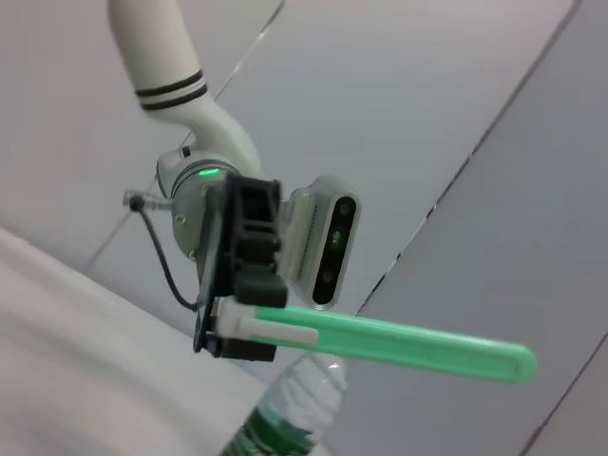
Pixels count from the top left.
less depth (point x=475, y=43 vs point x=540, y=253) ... point x=540, y=253
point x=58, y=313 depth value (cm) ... 62
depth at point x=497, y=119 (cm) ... 99
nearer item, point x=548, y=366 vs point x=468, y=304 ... point x=548, y=366
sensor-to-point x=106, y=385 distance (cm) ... 54
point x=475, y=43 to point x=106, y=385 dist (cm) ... 78
